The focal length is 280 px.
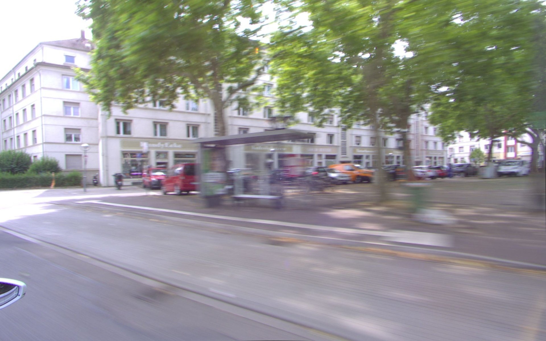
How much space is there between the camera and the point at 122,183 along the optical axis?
2418 cm

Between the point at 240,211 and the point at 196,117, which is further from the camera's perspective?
the point at 196,117

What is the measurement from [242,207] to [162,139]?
2328 cm

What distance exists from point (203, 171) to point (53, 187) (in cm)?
2321

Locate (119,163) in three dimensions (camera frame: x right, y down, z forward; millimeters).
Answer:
(-15460, -1219, 28135)

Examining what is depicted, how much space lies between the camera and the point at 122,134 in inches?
1119

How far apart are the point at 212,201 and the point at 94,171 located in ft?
102

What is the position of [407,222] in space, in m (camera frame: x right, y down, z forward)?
(3.39, 1.13, 7.04)

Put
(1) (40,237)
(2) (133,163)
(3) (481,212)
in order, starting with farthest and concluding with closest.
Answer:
1. (2) (133,163)
2. (3) (481,212)
3. (1) (40,237)

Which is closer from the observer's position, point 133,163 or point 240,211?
point 240,211

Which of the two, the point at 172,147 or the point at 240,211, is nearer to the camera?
the point at 240,211

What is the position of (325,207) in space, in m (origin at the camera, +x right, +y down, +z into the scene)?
(1.90, 1.11, 10.15)

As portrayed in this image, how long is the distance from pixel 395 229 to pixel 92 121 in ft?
126

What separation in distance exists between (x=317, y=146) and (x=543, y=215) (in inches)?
1400

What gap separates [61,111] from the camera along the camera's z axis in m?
32.8

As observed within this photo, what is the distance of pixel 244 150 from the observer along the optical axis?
3579 cm

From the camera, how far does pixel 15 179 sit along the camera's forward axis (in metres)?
25.8

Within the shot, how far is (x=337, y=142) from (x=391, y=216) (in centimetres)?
3814

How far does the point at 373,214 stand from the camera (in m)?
8.27

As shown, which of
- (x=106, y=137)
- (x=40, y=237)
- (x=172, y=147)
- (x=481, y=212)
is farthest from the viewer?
(x=172, y=147)

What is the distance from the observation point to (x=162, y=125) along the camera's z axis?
30916mm

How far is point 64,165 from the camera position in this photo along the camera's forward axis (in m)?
32.9

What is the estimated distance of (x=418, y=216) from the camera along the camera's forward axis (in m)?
7.25
